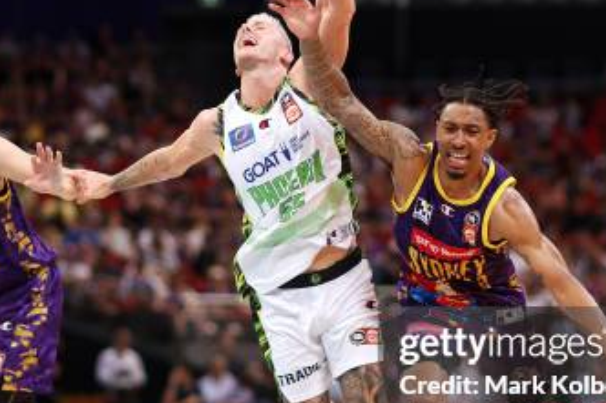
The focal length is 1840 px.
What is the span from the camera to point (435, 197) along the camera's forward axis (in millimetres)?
8746

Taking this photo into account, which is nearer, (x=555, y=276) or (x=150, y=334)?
(x=555, y=276)

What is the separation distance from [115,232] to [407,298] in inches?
607

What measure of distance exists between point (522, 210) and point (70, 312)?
15.0 metres

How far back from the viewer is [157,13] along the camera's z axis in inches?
1320

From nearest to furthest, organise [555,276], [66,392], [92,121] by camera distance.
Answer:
1. [555,276]
2. [66,392]
3. [92,121]

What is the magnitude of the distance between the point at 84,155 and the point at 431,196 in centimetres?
1870

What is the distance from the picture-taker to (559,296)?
8.59m

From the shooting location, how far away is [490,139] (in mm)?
8716

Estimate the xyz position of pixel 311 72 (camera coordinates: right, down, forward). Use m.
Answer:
(0.04, -0.61, 8.73)

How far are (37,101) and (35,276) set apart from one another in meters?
19.7

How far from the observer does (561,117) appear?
107 ft

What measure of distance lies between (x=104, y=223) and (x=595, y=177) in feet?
27.7

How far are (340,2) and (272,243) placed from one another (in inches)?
47.6

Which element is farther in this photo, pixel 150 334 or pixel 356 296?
pixel 150 334

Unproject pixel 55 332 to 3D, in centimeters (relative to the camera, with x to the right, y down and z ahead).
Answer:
(-130, 69, 967)

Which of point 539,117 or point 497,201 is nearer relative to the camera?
point 497,201

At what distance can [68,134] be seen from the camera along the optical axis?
2827 cm

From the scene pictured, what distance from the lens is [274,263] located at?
8995 mm

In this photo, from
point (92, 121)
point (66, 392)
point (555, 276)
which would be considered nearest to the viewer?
point (555, 276)

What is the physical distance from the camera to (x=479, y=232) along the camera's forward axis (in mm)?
8699

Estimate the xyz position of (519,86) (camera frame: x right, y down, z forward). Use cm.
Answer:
(104, -55, 888)

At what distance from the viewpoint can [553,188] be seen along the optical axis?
2717cm
